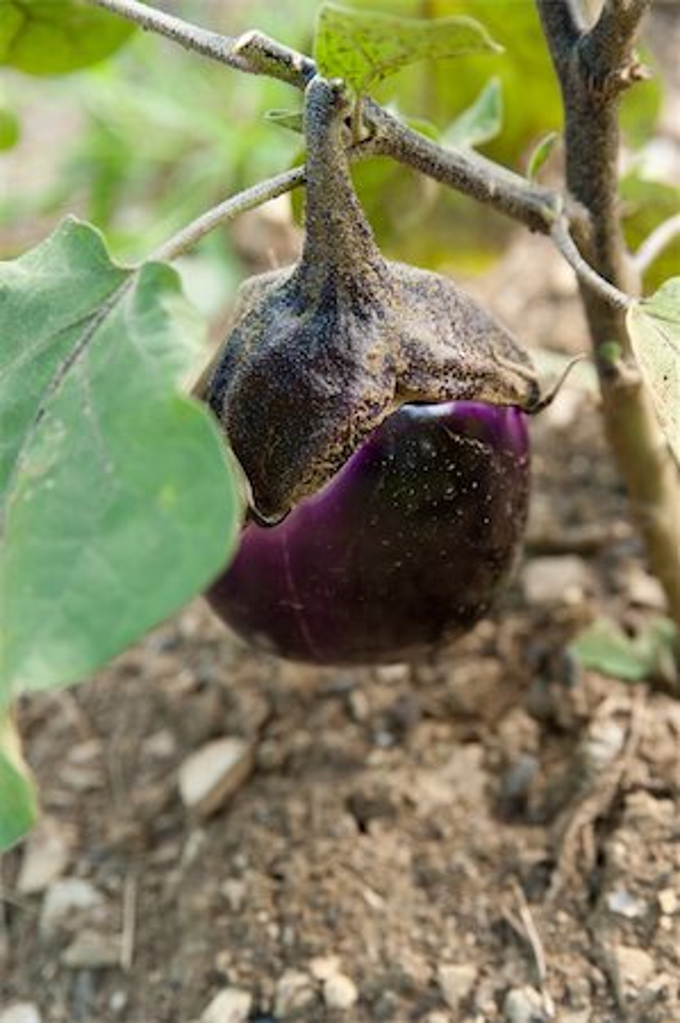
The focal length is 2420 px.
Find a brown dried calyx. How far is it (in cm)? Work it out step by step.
Position in the image: (346, 337)
Edge pixels: (283, 514), (342, 87)
Apparent span = √((342 − 283)² + (514 − 87)²) = 431 px
Actual span ≈ 12.1 cm
Depth = focal length × actual span / apparent span = 2420 × 12.1 / 431 = 67.9 cm
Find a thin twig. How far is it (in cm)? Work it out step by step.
Position in the image: (531, 933)
Edge pixels: (515, 880), (542, 987)
Apparent span = √((542 − 515)² + (987 − 880)²) = 110 px
Actual span ≈ 3.6 cm
Depth = focal length × actual span / apparent span = 2420 × 3.6 / 110 = 79.2 cm
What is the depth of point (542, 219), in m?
0.725
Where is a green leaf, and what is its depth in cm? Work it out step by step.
Position in the image: (478, 119)
Edge pixels: (453, 146), (501, 87)
Apparent span = √((501 − 453)² + (146 − 87)²) = 76 px
Actual span ≈ 2.6 cm
Depth = focal length × actual span / apparent span = 2420 × 2.6 / 76 = 82.8 cm
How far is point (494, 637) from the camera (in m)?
0.915
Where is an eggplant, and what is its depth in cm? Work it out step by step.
Position in the image: (390, 542)
Edge pixels: (249, 642), (528, 444)
Apparent span = √((528 − 249)² + (642 − 444)²) = 342 px
Actual span ≈ 10.4 cm
Depth = focal length × actual span / apparent span = 2420 × 10.4 / 342 = 73.6 cm
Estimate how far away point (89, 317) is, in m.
0.655
